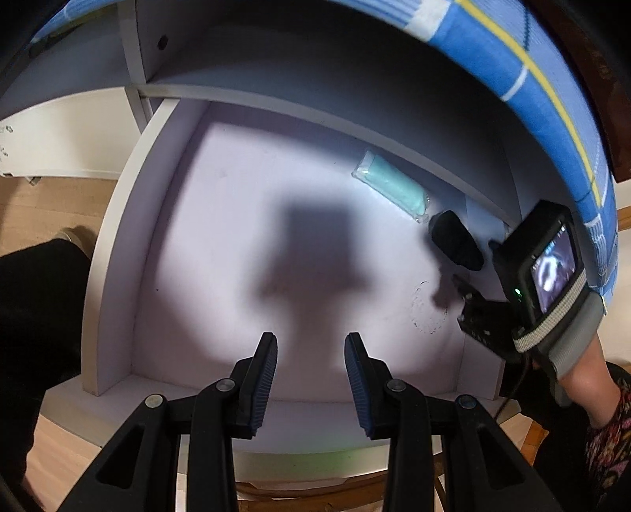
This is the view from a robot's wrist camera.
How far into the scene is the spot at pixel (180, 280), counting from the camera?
19.9 cm.
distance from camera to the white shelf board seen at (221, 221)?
21.9 cm.
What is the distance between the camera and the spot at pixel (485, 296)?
29.6 cm.
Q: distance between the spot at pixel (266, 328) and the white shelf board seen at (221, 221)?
11.1 cm.
